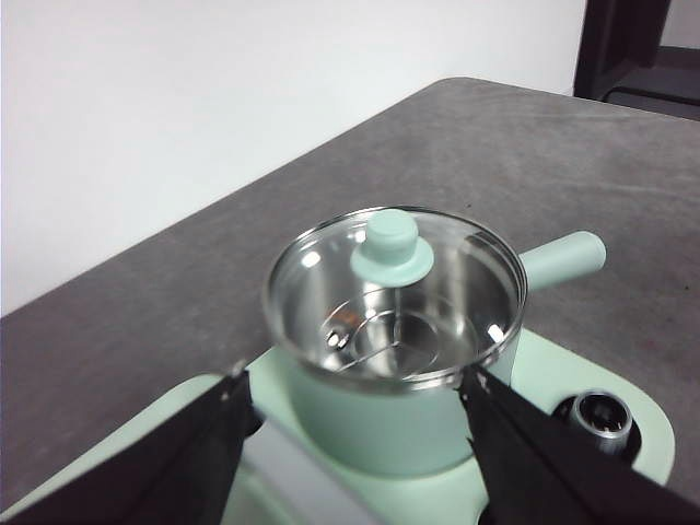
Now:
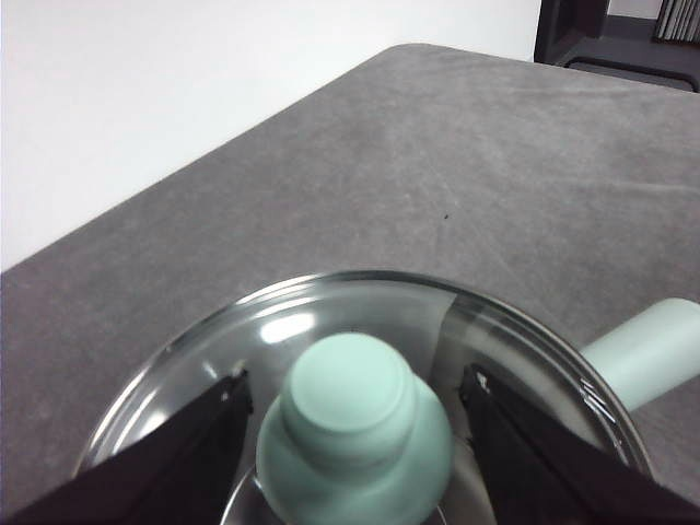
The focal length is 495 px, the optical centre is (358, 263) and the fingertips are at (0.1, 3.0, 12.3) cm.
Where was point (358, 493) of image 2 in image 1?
[393, 268]
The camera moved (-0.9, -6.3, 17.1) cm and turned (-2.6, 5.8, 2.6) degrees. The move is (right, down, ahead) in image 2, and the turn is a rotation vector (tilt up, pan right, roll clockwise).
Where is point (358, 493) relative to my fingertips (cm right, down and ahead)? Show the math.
Match in image 1: (393, 268)
Lens distortion: small
Without the rotation = (393, 268) rotated by (2.6, -5.8, -2.6) degrees = (343, 245)
Disparity in y = 245 - 493 = -248 px
Pixels from centre = 245 - 263 = -18 px
Depth = (focal length × move down - pixels from centre × move ahead) / disparity = (495 × (-6.3) - (-18) × 17.1) / (-248) = (-3118.5 - (-307.8)) / (-248) = -2810.7 / (-248) = 11.3 cm
Right of the camera = (x - centre x) × depth / focal length = (358 - 358) × 11.3 / 495 = 0.0 cm
Down from the camera = (y - centre y) × depth / focal length = (493 - 263) × 11.3 / 495 = 5.3 cm
From the fingertips = (right, down, depth) - fingertips = (0.0, 5.3, 11.3) - (0.1, 3.0, 12.3) = (-0.1, 2.3, -1.0) cm
Between the fingers? maybe
